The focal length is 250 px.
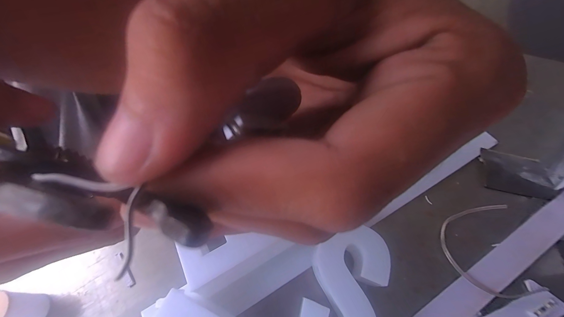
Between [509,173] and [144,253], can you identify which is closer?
[144,253]

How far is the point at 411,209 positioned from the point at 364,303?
5.32 inches

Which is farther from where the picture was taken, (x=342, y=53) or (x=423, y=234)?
(x=423, y=234)

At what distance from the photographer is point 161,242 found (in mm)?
267

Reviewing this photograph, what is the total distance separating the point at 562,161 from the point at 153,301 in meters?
0.51

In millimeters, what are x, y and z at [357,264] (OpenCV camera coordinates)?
(66, 93, 216)

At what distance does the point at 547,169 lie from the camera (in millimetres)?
305

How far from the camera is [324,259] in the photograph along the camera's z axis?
222 mm

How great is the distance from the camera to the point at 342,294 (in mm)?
207

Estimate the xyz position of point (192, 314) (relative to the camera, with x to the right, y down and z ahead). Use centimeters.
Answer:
(-7.1, 12.5, 19.7)

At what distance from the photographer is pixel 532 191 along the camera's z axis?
0.29m

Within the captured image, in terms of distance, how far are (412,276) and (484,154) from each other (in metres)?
0.18

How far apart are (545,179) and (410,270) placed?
0.20 m

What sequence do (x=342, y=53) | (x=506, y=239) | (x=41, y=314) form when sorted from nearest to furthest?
(x=342, y=53) < (x=41, y=314) < (x=506, y=239)

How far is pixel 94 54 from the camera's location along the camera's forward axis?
110mm

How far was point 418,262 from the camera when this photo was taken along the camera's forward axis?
0.27m

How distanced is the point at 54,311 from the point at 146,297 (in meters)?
0.09

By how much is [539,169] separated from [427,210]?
0.15m

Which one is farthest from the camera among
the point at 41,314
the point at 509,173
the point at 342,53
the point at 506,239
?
the point at 509,173

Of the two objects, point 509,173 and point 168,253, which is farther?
point 509,173

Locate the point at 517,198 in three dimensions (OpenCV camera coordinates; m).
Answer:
(0.279, 0.048, 0.293)

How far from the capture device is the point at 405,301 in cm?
26.4

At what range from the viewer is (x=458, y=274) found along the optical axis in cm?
24.8
